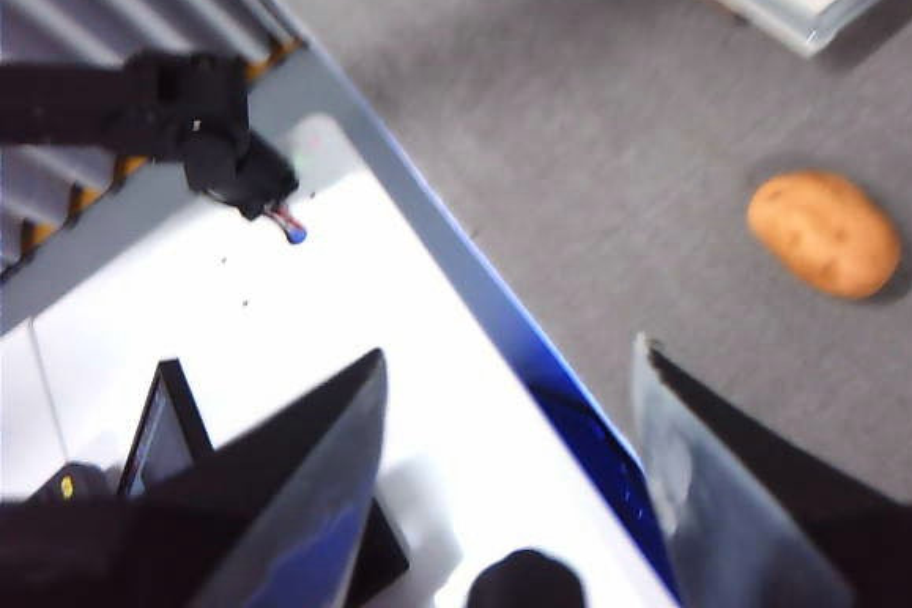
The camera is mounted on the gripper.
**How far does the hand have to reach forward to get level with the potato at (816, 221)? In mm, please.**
271mm.

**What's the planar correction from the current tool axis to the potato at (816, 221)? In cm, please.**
Right 17.5cm, down 7.4cm.

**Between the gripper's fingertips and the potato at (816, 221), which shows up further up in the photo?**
The potato at (816, 221).

